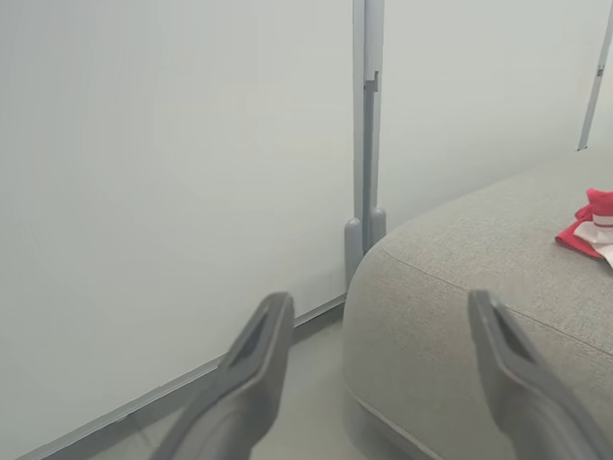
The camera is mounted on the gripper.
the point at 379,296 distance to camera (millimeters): 515
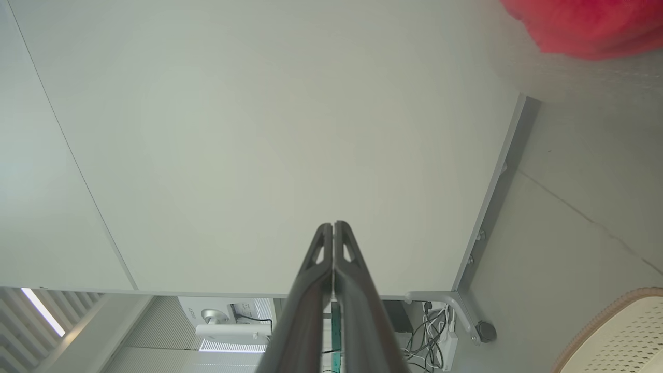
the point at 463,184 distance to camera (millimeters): 724
